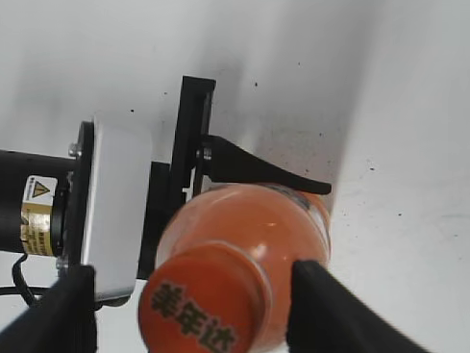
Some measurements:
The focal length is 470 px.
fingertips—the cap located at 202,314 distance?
0.017m
